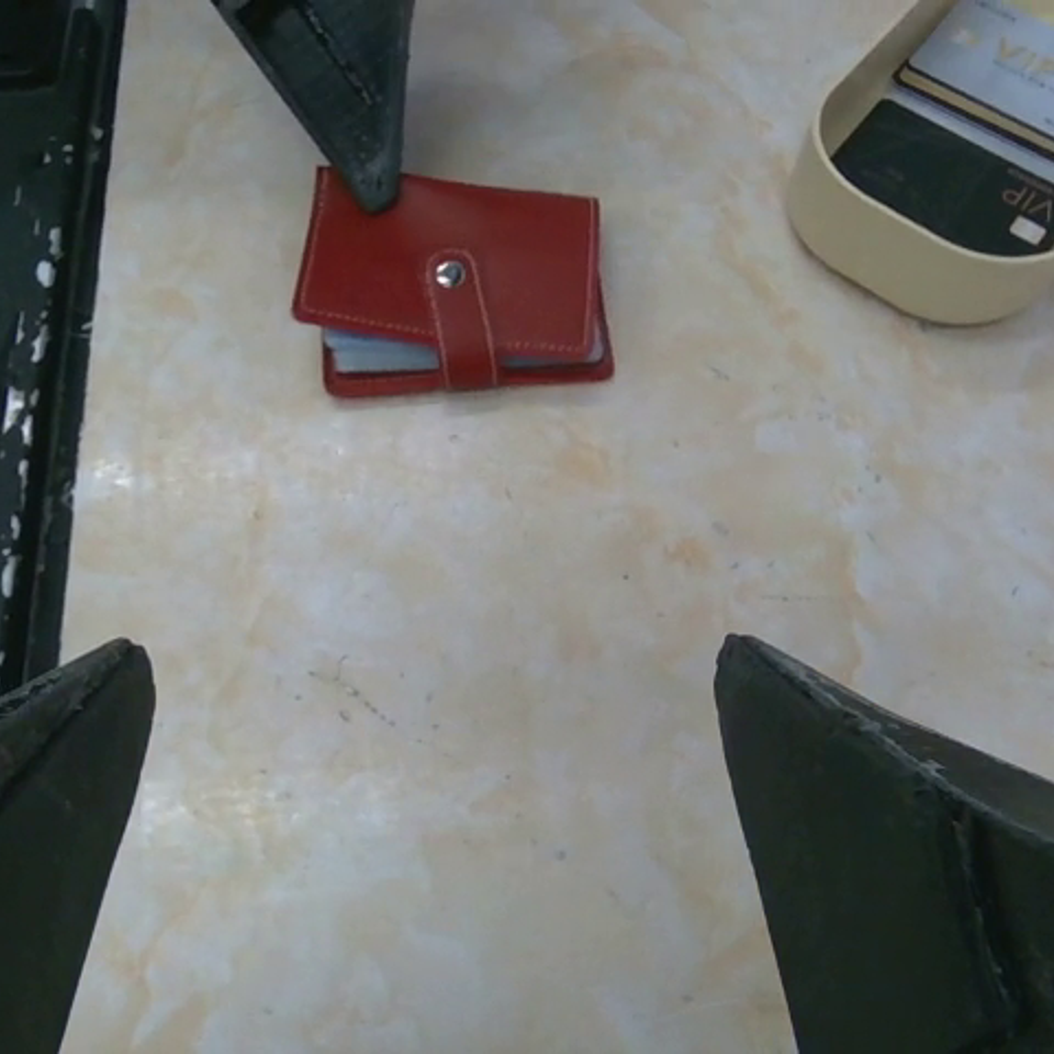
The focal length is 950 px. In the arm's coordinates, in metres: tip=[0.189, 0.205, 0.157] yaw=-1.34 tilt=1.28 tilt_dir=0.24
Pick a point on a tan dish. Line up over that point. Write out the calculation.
Tan dish: at (958, 286)
Where the gripper would land: (448, 802)
Offset right in the picture ≈ 0.174 m
Offset up in the picture ≈ 0.166 m
Picture right, in the arm's axes = (cos(yaw), sin(yaw)) = (cos(-1.34), sin(-1.34)) = (0.229, -0.973)
Picture up, in the arm's axes = (-sin(yaw), cos(yaw)) = (0.973, 0.229)
Move = offset right × picture right + offset up × picture up = 0.174 × (0.229, -0.973) + 0.166 × (0.973, 0.229) = (0.201, -0.131) m
Goal = tip + move = (0.189, 0.205) + (0.201, -0.131) = (0.390, 0.074) m
Length of the move = √(0.201² + (-0.131)²) = 0.240 m
Lined up before the move (within 0.02 m)? 0.240 ≥ 0.02, so no
